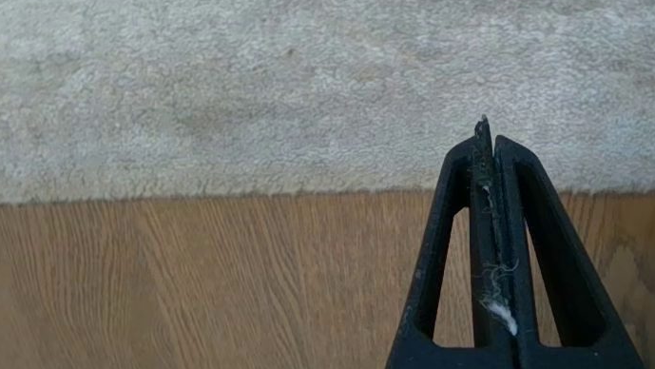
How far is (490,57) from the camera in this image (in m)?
0.426

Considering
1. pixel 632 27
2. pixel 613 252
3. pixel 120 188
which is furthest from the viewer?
pixel 120 188

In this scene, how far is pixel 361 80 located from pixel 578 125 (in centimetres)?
16.2

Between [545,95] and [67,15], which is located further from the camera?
[67,15]

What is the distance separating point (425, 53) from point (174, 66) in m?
0.185

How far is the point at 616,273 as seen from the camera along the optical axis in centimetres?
48.5

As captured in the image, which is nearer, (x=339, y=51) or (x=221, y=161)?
(x=339, y=51)

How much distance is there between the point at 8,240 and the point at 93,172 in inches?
4.94

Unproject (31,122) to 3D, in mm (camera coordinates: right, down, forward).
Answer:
(-226, -48, 527)

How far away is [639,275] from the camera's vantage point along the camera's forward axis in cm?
48.2

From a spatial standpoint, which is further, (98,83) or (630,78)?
(98,83)

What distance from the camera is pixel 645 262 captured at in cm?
47.7

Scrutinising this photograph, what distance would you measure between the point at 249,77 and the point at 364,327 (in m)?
0.240

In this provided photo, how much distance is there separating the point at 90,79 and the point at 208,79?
0.300 feet

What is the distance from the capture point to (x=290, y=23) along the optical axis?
448 mm

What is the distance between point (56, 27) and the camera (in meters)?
0.488

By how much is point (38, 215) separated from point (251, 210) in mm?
190

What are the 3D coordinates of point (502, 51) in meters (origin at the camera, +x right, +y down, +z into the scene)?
(0.124, -0.094, 0.423)

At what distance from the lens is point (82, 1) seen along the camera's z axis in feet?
1.558

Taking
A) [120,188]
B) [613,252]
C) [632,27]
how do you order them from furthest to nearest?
[120,188] > [613,252] > [632,27]

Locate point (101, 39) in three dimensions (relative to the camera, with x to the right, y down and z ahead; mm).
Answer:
(-161, -106, 484)

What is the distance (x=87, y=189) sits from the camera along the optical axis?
1.775ft

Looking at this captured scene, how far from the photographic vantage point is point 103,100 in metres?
0.504
